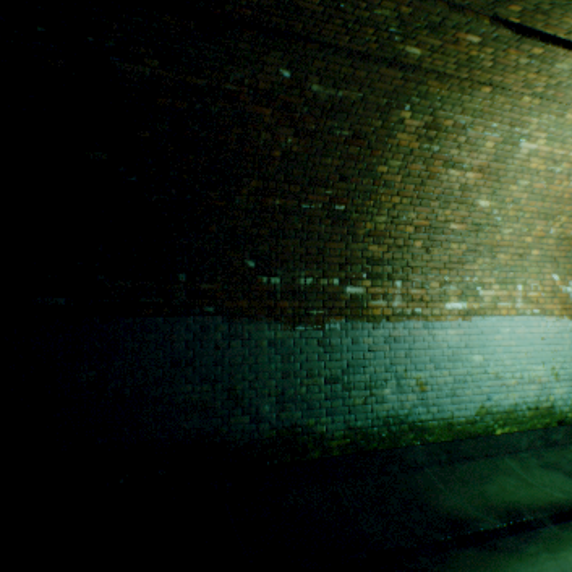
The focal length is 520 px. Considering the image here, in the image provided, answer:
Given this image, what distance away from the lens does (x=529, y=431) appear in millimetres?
7171

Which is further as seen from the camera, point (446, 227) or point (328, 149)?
point (446, 227)

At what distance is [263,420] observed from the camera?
597 centimetres

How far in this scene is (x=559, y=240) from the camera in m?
7.80

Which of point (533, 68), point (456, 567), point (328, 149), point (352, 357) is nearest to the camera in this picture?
point (456, 567)

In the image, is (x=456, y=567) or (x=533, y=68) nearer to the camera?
(x=456, y=567)

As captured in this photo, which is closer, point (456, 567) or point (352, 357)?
point (456, 567)

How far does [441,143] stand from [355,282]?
2.07 metres

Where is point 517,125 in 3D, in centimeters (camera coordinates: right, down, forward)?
(299, -206, 630)

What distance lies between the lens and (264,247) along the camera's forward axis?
20.2ft

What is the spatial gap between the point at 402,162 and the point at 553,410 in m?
4.43

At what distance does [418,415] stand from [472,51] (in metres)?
4.40

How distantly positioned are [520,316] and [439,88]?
3.78 m

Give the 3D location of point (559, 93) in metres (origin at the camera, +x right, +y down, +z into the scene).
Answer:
(3.18, -2.22, 5.61)

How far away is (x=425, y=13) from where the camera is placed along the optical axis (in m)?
4.30

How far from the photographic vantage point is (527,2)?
13.6ft

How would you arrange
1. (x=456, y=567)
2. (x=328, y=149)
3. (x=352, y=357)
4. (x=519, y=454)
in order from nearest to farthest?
(x=456, y=567) → (x=328, y=149) → (x=352, y=357) → (x=519, y=454)

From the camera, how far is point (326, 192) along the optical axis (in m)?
6.24

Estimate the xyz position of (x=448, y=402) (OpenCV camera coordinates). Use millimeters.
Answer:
(2217, 1567, 6876)

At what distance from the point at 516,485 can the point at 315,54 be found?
5503 mm

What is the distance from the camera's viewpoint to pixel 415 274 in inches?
272

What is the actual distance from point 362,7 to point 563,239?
543 cm

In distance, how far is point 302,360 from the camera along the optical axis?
622 centimetres
